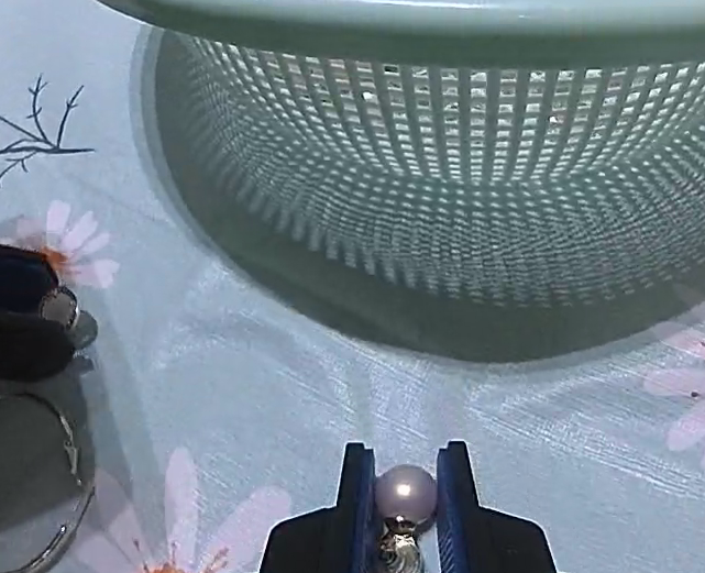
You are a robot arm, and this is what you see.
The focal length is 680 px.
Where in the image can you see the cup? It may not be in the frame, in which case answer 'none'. none
How far off is the spot at pixel (17,145) from whoever took this picture? 19.1 cm
For this image, is the spot at pixel (266,223) less than 8 cm away from the camera? no
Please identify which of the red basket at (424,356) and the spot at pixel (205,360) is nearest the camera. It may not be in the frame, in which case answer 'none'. none
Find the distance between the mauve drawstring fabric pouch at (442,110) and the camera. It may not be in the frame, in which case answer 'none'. none
Point to the basket, then give the depth in cm. It may not be in the frame, in which case answer 'none'. (472,8), 8.0 cm
